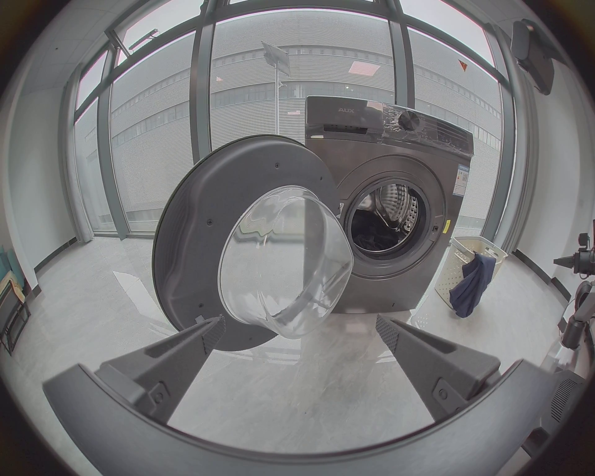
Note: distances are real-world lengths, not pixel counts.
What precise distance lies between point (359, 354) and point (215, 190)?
72.2 centimetres

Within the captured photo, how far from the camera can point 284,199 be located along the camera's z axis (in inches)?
10.19

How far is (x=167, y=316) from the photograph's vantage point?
6.97 inches

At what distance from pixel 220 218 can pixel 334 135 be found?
37.8 cm

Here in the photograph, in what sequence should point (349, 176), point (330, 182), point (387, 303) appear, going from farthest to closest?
point (387, 303) → point (349, 176) → point (330, 182)

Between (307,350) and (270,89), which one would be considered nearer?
(307,350)

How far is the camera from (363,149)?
15.60 inches

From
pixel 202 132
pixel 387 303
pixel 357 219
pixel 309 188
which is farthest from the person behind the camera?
pixel 202 132

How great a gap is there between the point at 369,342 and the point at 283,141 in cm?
76.2

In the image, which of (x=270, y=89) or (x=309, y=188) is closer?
(x=309, y=188)

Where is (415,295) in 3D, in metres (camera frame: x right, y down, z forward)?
(0.557, 0.272, 0.628)

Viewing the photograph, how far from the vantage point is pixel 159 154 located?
3.396 feet

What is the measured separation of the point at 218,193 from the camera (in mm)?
179

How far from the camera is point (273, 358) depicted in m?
0.528

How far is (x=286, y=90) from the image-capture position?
879 millimetres

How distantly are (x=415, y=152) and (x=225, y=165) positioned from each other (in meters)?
0.510

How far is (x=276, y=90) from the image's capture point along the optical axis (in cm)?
87.7

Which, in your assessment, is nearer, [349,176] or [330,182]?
[330,182]

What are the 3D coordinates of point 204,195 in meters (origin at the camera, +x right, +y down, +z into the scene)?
(-0.107, -0.048, 0.167)

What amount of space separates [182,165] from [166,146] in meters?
0.250

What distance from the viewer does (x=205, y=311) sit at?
0.208 meters

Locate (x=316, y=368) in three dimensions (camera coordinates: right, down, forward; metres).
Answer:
(0.071, 0.485, 0.493)

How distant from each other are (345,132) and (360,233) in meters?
0.475
